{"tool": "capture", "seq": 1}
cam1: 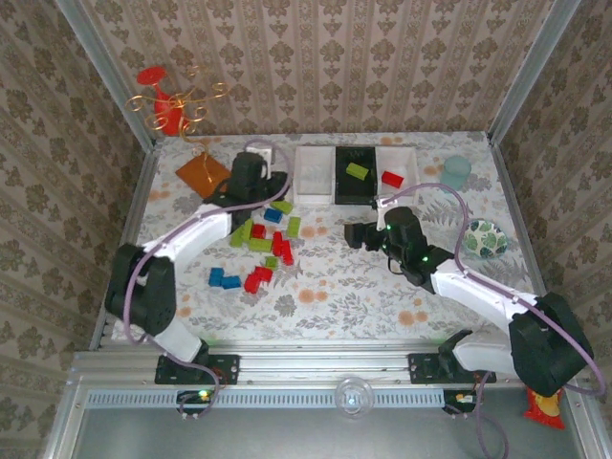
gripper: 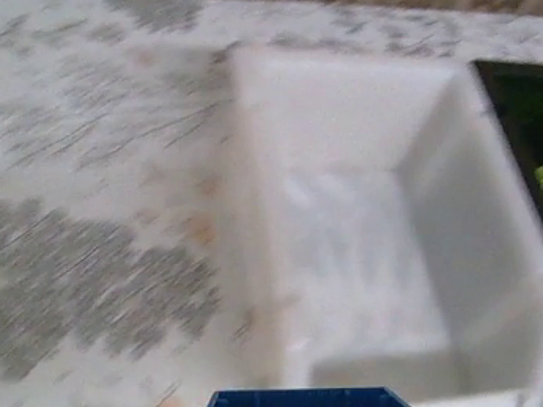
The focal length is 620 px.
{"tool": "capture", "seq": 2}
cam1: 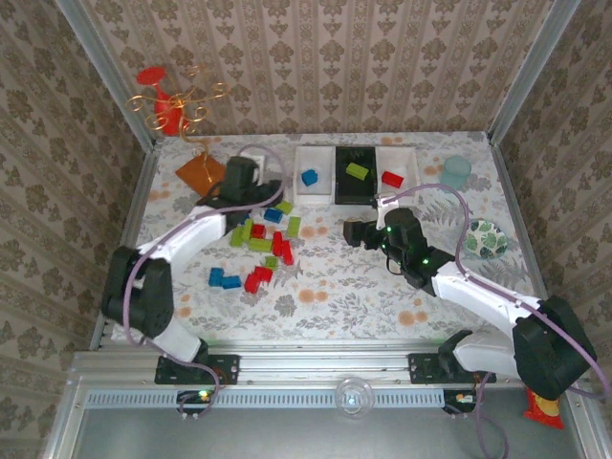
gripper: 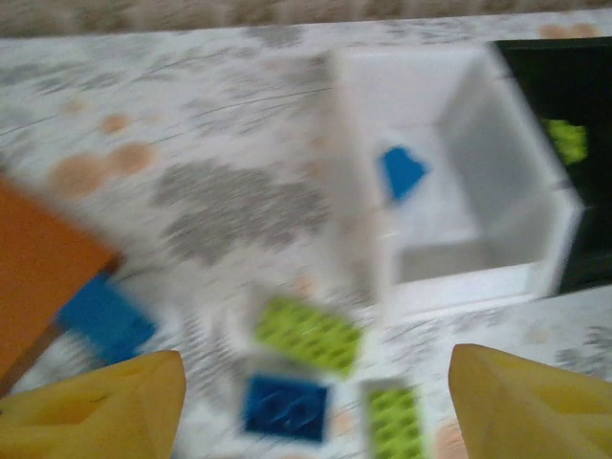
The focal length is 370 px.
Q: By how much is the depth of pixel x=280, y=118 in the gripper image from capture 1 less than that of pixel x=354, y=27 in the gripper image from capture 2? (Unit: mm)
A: 78 mm
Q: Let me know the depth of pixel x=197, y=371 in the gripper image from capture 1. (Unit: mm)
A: approx. 271 mm
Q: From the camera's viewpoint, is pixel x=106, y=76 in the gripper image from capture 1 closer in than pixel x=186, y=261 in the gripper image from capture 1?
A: no
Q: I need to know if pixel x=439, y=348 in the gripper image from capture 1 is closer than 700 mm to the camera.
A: yes
